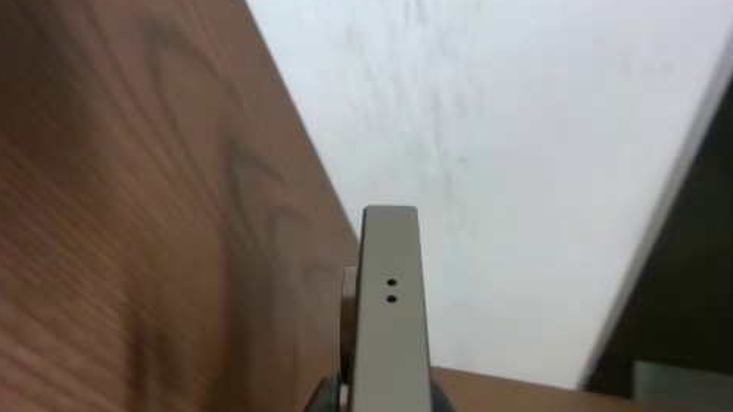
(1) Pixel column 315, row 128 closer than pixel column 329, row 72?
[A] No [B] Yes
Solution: A
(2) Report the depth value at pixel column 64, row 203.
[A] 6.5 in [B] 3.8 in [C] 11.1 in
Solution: C
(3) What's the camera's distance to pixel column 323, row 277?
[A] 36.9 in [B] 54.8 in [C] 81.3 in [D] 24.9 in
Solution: D
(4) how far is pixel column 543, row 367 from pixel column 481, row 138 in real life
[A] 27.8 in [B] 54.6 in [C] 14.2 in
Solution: A
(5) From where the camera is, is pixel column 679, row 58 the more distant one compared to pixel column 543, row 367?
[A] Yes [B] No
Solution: B
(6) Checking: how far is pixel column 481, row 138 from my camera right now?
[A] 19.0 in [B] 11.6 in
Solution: A
